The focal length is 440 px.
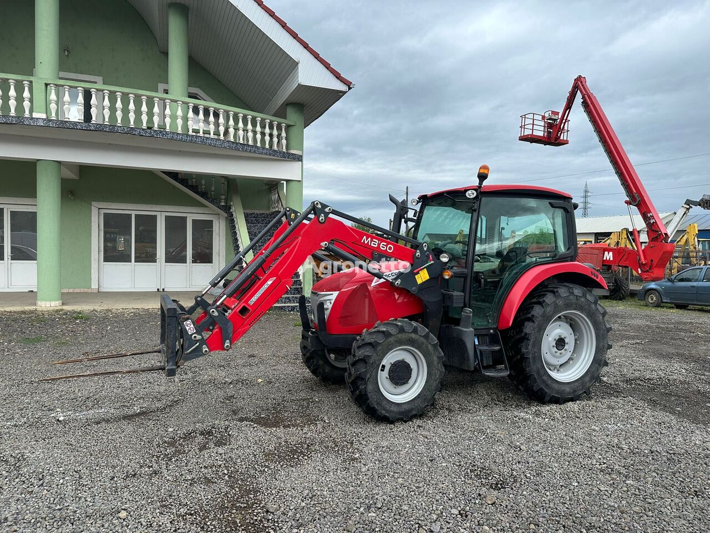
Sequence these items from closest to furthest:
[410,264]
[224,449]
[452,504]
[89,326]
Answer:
[452,504] < [224,449] < [410,264] < [89,326]

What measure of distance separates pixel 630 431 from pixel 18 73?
50.4ft

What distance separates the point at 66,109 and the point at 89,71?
413 centimetres

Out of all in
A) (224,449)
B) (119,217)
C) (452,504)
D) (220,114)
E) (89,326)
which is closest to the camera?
(452,504)

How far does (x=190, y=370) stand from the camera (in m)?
5.84

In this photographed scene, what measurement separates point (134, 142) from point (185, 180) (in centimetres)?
236

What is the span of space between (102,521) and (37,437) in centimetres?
160

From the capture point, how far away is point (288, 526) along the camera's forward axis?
8.66ft

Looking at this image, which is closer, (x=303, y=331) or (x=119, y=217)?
(x=303, y=331)

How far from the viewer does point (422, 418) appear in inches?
166

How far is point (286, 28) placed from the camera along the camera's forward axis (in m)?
10.1

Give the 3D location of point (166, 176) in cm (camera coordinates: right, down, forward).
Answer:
(-503, -240, 1180)

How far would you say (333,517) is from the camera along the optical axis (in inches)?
107

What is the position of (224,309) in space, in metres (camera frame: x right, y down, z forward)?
(-1.16, 0.38, 3.93)

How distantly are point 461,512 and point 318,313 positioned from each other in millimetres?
2289

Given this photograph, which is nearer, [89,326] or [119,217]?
[89,326]

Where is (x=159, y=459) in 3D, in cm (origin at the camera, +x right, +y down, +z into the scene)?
(-149, 147, 338)

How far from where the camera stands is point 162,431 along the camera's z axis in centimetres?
390

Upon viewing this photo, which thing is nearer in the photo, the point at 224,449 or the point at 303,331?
the point at 224,449

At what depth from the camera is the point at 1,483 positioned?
301 centimetres

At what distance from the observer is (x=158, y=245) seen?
12656mm

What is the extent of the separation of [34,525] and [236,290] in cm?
206

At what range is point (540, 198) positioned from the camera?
484 cm
